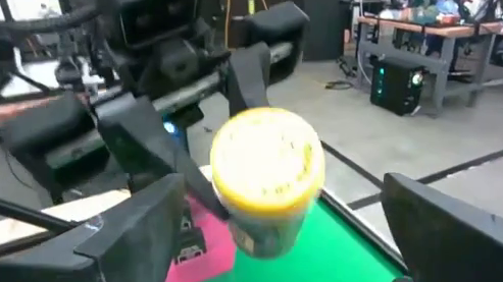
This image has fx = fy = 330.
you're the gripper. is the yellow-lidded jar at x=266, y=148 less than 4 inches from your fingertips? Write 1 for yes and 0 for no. 1
